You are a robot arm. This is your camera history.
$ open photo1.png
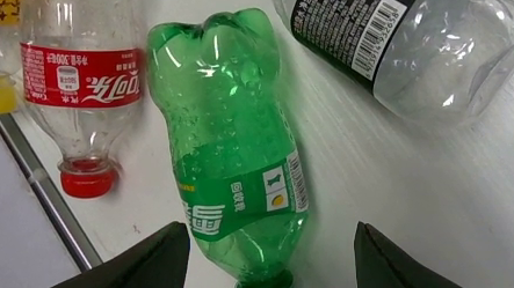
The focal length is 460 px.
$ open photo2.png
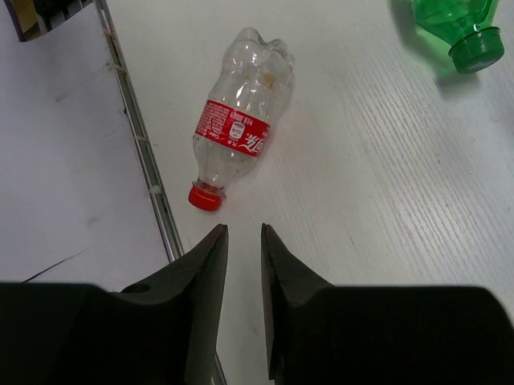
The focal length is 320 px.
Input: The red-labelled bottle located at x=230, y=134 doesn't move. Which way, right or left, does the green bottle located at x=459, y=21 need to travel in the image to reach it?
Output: left
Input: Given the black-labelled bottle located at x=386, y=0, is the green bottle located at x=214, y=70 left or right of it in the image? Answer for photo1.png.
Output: left
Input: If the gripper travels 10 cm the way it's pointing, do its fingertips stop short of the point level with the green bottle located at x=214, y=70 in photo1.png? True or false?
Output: false
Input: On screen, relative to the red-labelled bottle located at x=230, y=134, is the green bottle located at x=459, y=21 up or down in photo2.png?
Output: up
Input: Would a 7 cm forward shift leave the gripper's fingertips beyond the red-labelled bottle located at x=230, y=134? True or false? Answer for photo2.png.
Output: false
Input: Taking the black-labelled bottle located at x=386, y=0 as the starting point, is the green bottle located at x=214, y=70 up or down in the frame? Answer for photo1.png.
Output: down
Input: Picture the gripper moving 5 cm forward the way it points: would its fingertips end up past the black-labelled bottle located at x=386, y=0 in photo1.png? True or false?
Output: false
